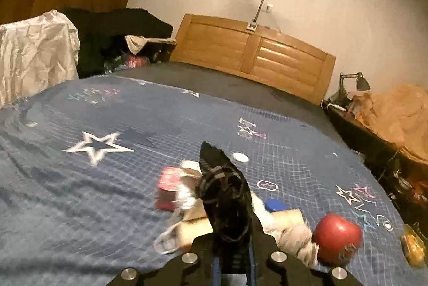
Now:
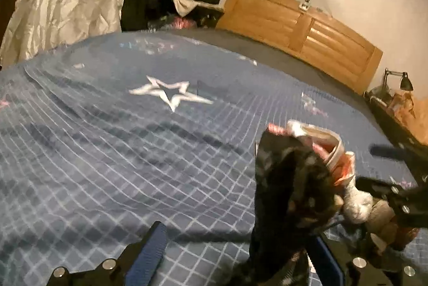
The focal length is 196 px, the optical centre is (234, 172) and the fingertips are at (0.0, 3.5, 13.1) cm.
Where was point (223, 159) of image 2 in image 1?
[125, 206]
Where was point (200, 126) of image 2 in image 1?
[113, 177]
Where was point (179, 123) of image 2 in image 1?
[93, 179]
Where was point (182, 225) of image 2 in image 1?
[78, 261]
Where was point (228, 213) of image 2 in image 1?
[119, 251]
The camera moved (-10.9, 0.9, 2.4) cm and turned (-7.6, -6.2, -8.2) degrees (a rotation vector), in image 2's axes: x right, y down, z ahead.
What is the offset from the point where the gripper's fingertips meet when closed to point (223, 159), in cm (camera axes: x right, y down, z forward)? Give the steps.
Match in image 1: (125, 206)
Lens distortion: too large to triangulate
Estimated depth ≈ 22.7 cm
Right of the camera ≈ -1.4 cm
Down from the camera ≈ -1.6 cm
From the fingertips = (right, down, depth) - fingertips = (-1.4, -1.6, 22.7) - (0.0, 3.5, 13.1) = (-1.4, -5.1, 9.6) cm
Between the fingers? no
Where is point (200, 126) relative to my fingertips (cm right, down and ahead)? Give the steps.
Match in image 1: (113, 177)
Lens distortion: too large to triangulate
Estimated depth ≈ 25.1 cm
Right of the camera ≈ -4.5 cm
Down from the camera ≈ -6.1 cm
From the fingertips = (right, down, depth) - fingertips = (-4.5, -6.1, 25.1) - (0.0, 3.5, 13.1) = (-4.5, -9.6, 12.0) cm
Between the fingers? no
